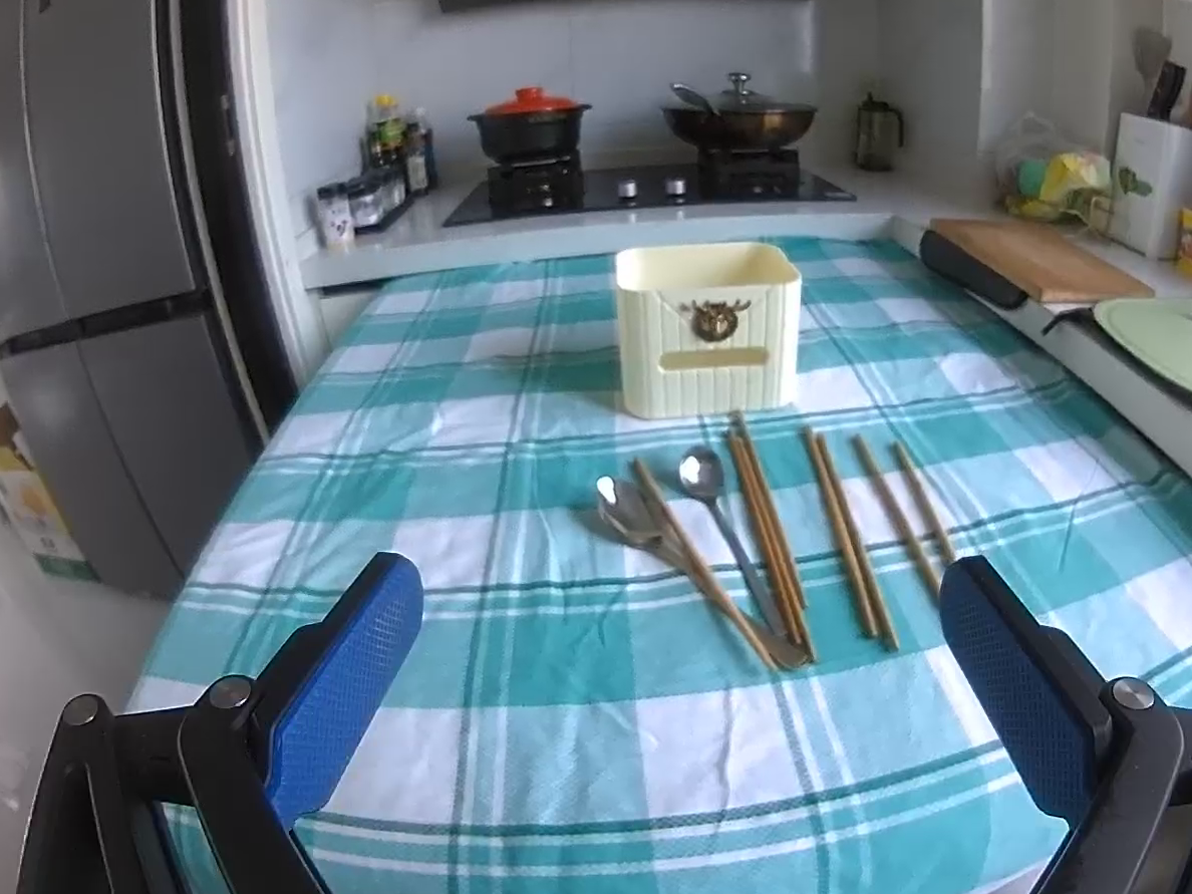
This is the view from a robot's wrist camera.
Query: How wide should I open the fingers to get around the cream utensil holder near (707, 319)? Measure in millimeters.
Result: Around 155 millimeters, I'd say.
